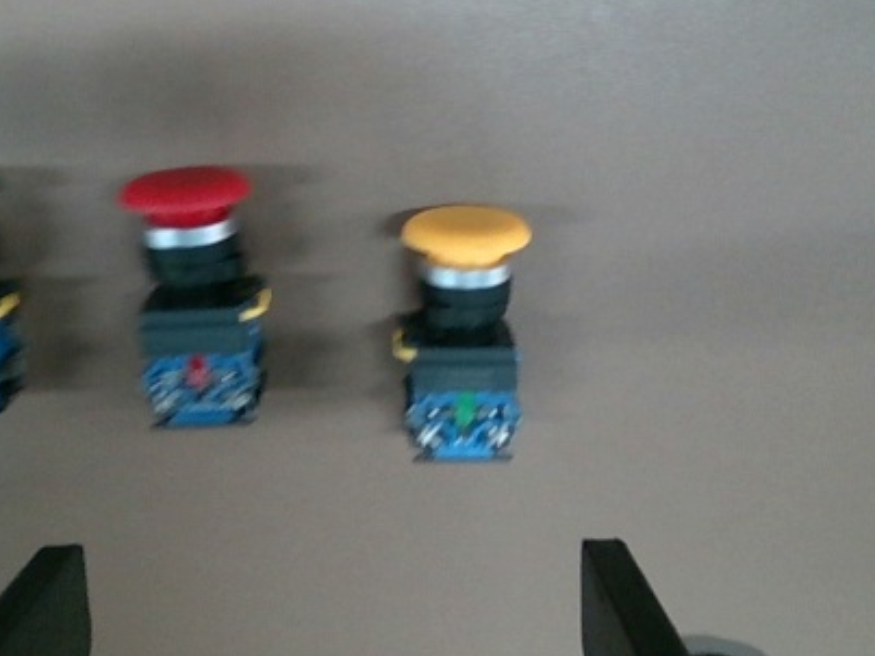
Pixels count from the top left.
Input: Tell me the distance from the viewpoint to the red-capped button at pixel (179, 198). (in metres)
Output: Around 0.24 m
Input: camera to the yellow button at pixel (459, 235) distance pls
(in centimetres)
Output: Around 26 cm
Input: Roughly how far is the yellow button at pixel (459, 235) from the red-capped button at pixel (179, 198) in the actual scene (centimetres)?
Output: Around 8 cm
